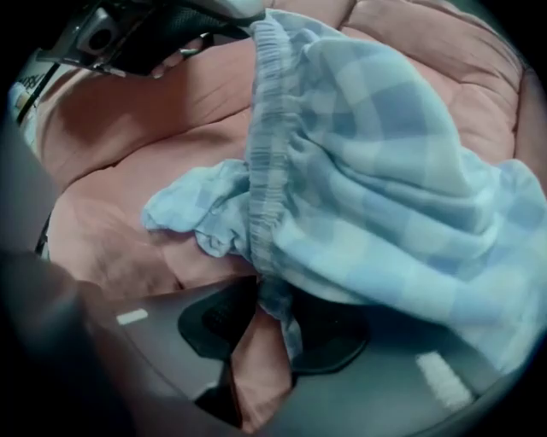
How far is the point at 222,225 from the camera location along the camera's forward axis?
104 mm

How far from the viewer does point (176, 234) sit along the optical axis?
102 mm

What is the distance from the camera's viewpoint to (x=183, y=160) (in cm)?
12.5

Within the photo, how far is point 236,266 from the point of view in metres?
0.120

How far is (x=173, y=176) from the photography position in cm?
11.5

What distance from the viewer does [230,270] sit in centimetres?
11.6

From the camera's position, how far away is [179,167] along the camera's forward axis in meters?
0.120

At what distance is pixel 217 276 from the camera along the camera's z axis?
0.347 feet

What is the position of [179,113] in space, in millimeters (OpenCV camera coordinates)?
(-121, -125, 109)

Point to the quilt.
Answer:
(144, 119)
